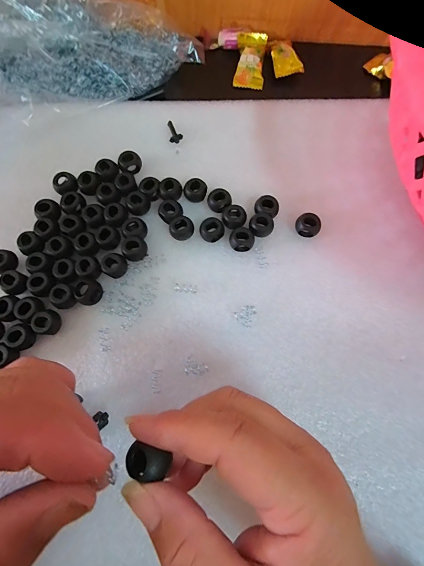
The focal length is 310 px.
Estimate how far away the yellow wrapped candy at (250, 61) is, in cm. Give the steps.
Opposite edges: (252, 32), (246, 88)
True size ≈ 5.3 cm
Apparent size = √((252 − 246)² + (88 − 32)²) = 56 px
Distance from the camera = focal length × true size / apparent size = 310 × 5.3 / 56 = 29.3 cm
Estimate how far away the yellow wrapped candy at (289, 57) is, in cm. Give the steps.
Opposite edges: (279, 40), (287, 76)
True size ≈ 3.4 cm
Apparent size = √((287 − 279)² + (76 − 40)²) = 37 px
Distance from the camera = focal length × true size / apparent size = 310 × 3.4 / 37 = 28.5 cm
